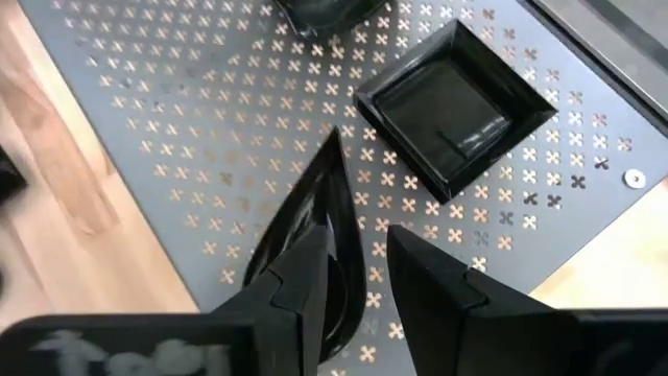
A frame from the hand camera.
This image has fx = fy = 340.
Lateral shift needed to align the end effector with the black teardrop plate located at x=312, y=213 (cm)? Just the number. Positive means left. 1.9
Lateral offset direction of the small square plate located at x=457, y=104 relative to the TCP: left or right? right
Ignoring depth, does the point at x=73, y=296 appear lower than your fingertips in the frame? yes
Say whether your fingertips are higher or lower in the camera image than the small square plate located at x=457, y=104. lower
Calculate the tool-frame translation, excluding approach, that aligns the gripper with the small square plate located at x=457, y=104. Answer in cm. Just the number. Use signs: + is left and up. [-4.6, 3.6]
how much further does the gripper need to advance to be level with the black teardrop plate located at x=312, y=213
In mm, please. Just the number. 40
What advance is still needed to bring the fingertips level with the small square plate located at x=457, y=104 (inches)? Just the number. 2.3
